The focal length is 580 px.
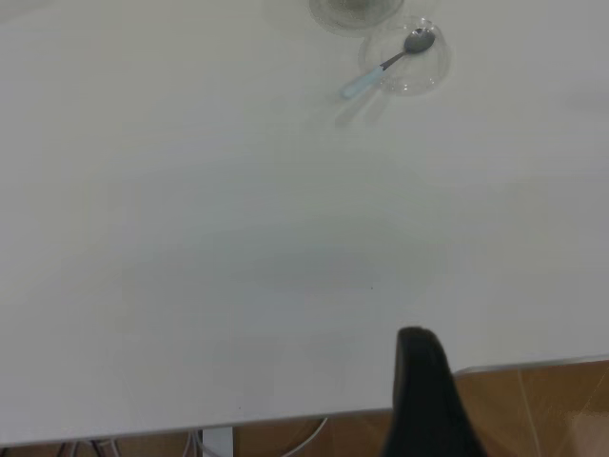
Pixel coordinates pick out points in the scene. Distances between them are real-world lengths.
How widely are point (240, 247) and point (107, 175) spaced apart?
0.483 ft

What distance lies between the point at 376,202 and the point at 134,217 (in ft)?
0.71

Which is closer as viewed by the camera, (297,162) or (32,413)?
(32,413)

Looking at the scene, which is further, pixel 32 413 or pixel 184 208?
pixel 184 208

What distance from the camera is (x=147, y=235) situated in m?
0.52

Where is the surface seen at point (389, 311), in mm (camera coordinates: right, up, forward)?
(65, -63, 480)

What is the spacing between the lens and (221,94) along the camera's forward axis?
1.901 ft

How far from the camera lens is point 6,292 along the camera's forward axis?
499mm

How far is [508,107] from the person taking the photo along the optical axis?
56.0 cm

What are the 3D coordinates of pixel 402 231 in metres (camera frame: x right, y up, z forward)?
(0.080, 0.003, 0.510)

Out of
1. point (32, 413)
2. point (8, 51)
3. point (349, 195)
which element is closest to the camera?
point (32, 413)

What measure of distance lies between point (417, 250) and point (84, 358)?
0.946 ft

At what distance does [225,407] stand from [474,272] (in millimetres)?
231

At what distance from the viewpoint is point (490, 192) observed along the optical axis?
0.52m

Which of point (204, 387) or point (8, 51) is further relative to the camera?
point (8, 51)

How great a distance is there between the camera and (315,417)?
0.45 meters

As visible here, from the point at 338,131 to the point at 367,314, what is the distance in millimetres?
183

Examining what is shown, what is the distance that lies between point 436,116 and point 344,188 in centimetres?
11.7

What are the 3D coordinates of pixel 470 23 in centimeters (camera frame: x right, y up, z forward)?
(16.4, 21.8, 60.6)

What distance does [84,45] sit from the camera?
2.006ft

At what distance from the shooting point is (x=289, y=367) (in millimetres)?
464

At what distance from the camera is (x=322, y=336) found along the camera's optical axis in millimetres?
473

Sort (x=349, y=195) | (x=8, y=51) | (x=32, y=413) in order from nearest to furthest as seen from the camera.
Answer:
(x=32, y=413) → (x=349, y=195) → (x=8, y=51)
